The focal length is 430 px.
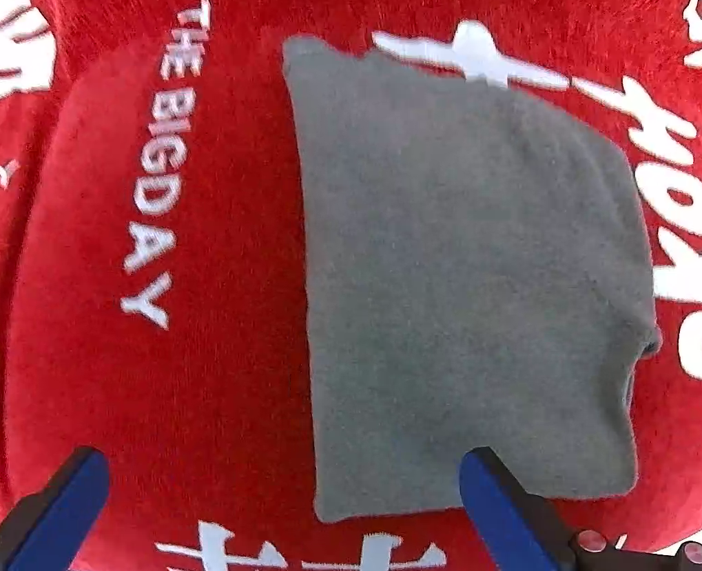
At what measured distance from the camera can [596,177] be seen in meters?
0.256

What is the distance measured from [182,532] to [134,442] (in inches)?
2.81

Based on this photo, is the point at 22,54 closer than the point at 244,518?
No

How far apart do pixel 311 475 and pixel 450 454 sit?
0.289ft

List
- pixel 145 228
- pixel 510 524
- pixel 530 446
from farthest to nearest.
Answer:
pixel 145 228
pixel 530 446
pixel 510 524

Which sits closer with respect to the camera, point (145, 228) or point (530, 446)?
point (530, 446)

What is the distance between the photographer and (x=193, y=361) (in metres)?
0.248

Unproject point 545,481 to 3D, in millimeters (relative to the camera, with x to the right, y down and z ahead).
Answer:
(116, 107, 208)

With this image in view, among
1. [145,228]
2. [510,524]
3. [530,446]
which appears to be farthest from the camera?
[145,228]

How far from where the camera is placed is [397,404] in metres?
0.207

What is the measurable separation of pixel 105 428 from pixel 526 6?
0.499 m

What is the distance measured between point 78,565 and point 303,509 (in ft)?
0.705

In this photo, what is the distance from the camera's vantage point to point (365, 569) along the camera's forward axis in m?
0.242

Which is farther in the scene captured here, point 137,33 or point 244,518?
point 137,33

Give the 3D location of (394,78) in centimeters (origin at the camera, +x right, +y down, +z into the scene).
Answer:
(3.3, -13.9, 26.4)

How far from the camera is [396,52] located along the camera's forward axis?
0.321 metres

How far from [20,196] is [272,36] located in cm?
27.0

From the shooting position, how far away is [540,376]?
0.214 meters

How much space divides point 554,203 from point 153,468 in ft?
1.005

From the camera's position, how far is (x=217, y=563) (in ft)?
0.782

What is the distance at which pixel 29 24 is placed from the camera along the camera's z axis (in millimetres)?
289

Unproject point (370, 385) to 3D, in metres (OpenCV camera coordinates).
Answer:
(0.011, 0.049, 0.207)

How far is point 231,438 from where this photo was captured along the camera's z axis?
0.242m
